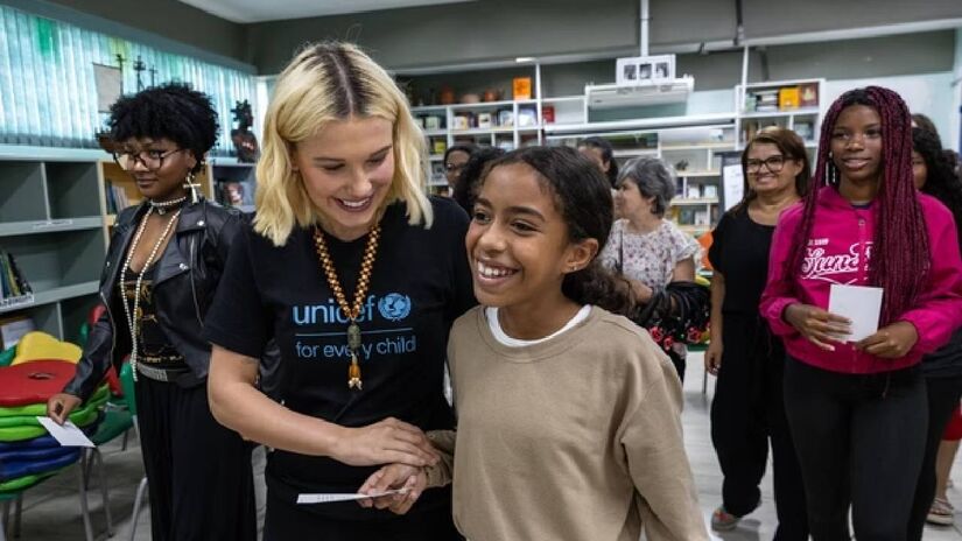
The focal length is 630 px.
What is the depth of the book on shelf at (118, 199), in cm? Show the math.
Opposite edges: (110, 180), (111, 214)
Actual size ≈ 26.3 cm
Size in pixels = √((111 − 110)² + (214 − 180)²) = 34 px
Depth = focal length × actual size / size in pixels = 630 × 26.3 / 34 = 487.3 cm
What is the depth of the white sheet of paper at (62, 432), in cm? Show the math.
Opposite edges: (37, 417), (95, 446)
Actual size ≈ 20.6 cm
Size in pixels = √((95 − 37)² + (446 − 417)²) = 65 px
Depth = focal length × actual size / size in pixels = 630 × 20.6 / 65 = 199.7 cm
